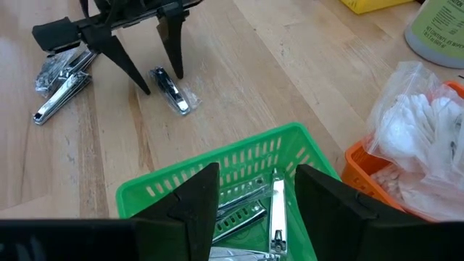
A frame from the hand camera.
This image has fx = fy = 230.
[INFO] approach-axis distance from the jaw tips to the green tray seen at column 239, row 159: 0.073 meters
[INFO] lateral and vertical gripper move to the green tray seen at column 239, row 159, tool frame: left 0.005 meters and down 0.032 meters
